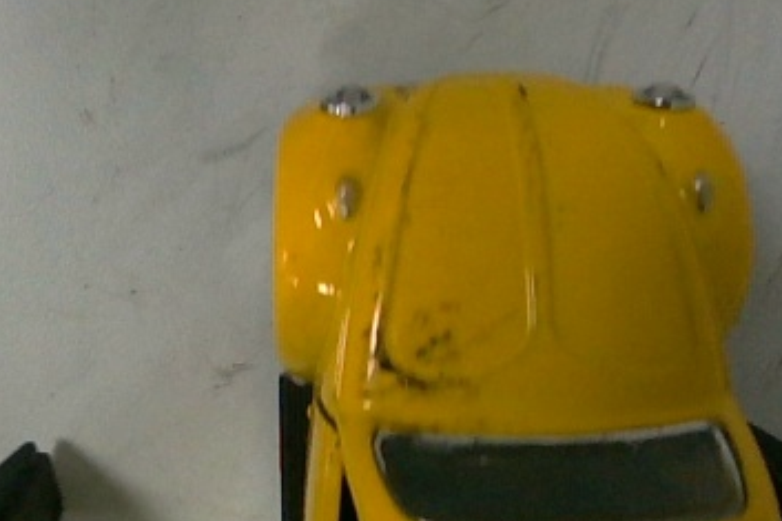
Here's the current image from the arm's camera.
how far is the toy located at x=512, y=382 off the gripper centerline, left or right? [m] Just the number. Use signs: + is right.
0.012
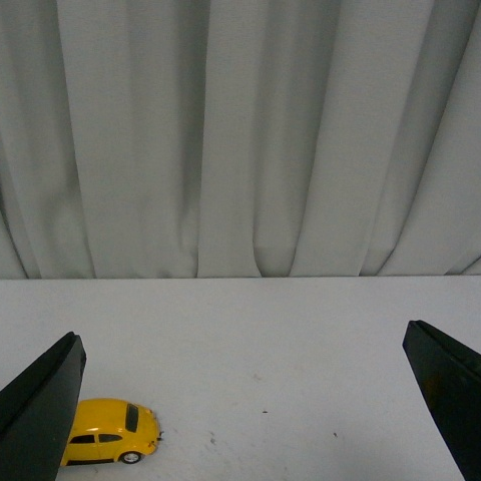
how far is the yellow beetle toy located at x=112, y=433 off the gripper centerline, left or right? [m] Just the number. Use signs: + is right.
-0.075
